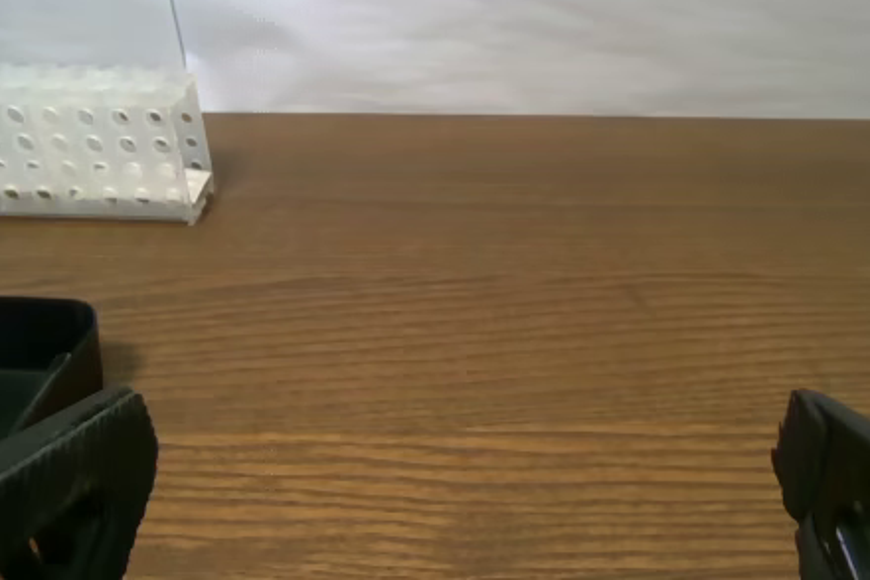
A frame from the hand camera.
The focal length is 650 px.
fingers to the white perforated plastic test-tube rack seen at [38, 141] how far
Roughly 44.1 cm.
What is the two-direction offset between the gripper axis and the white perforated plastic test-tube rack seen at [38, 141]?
Left by 28.8 cm / down by 7.7 cm.
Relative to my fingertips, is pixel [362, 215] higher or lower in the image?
Higher.
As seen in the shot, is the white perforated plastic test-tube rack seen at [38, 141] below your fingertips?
No.
